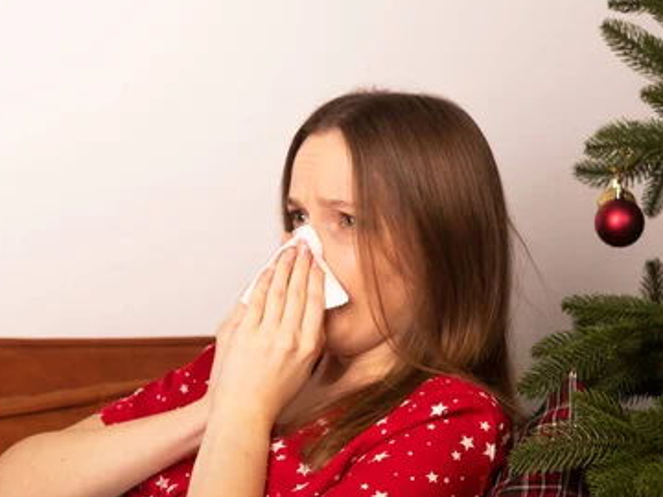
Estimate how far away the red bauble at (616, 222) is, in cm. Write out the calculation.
Endpoints: (620, 197), (619, 248)
Physical size ≈ 6.3 cm
Size in the image = √((620 - 619)² + (248 - 197)²) = 51 px
Focal length ≈ 1130 px
Depth = focal length · physical size / size in the image = 1130 · 6.3 / 51 = 139.6 cm
